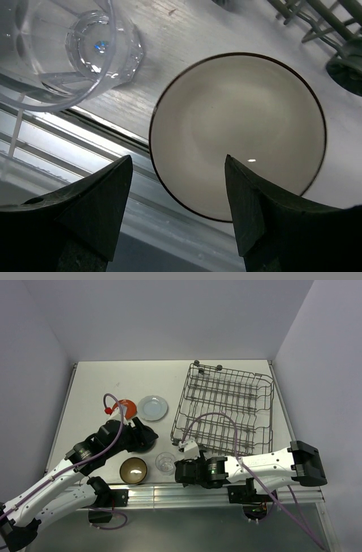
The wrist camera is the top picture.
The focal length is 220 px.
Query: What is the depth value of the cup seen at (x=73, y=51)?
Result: Roughly 19.4 cm
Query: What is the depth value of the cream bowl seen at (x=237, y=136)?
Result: Roughly 19.8 cm
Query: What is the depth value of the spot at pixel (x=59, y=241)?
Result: Roughly 6.6 cm
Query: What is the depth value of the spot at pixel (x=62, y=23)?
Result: Roughly 18.9 cm
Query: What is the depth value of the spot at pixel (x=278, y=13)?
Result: Roughly 17.5 cm
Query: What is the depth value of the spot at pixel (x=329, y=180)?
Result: Roughly 20.9 cm
